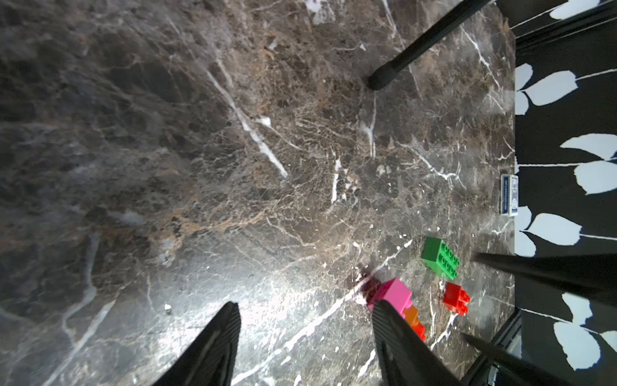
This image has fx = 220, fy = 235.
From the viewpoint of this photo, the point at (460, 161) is 0.377m away.
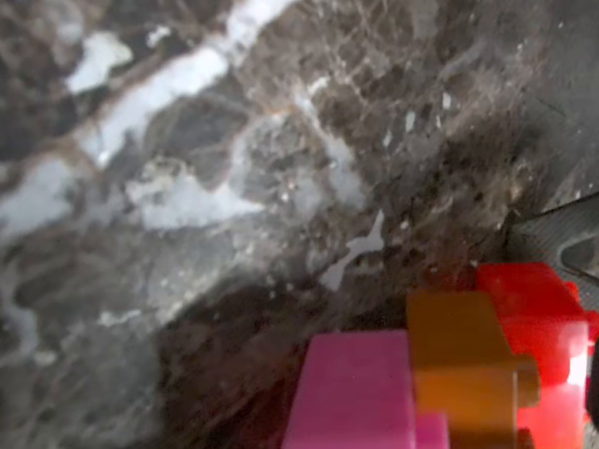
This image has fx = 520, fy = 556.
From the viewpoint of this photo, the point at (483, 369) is 0.089m away.
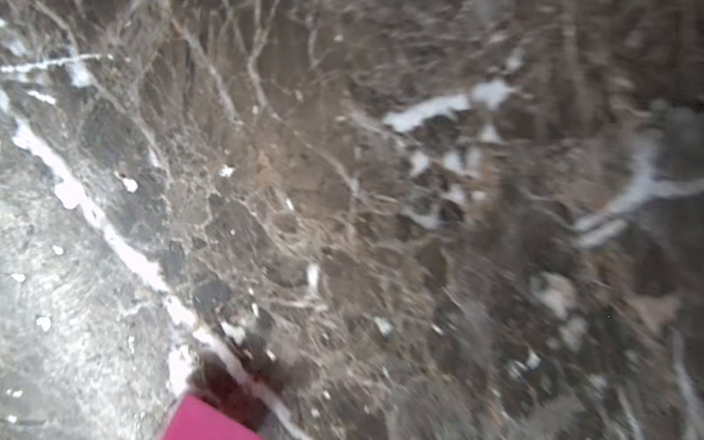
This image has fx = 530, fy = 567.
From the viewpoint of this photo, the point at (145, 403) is 0.174m away.
